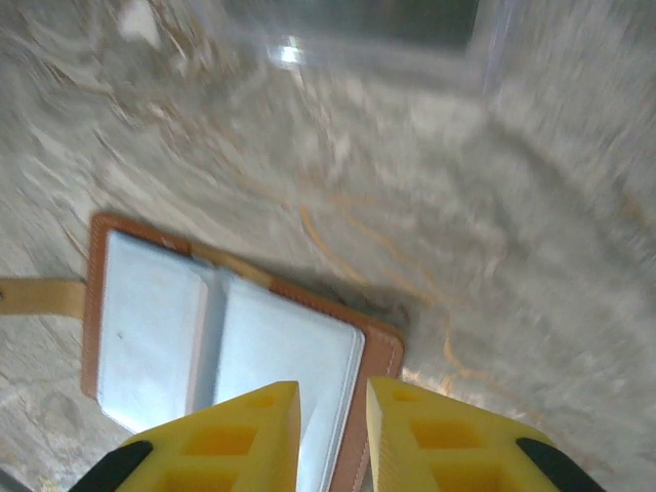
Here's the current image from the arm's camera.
Is the point at [351, 138] less than 10 cm from the camera?
No
How far back from the lens is the point at [40, 332]?
Depth: 23 cm.
Looking at this photo, what's the depth of the point at [596, 77]?
Its depth is about 12 cm.
Which object lies further away from the lens, the point at [68, 357] or the point at [343, 372]?
It's the point at [68, 357].
